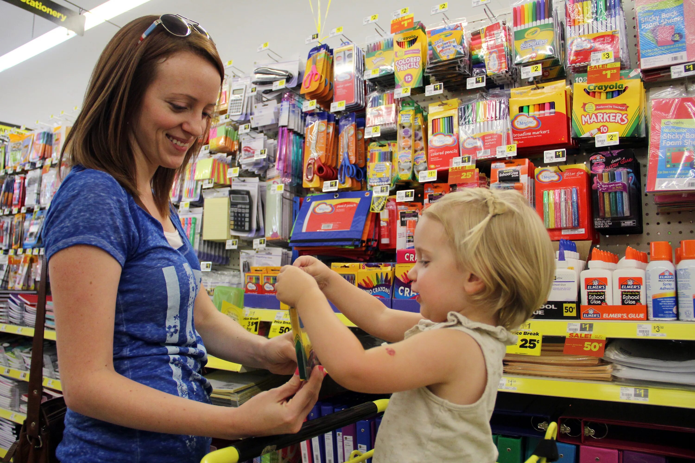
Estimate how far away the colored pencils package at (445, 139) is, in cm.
237.3
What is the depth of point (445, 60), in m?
2.365
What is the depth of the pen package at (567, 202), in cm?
204.3
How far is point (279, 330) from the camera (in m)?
2.207
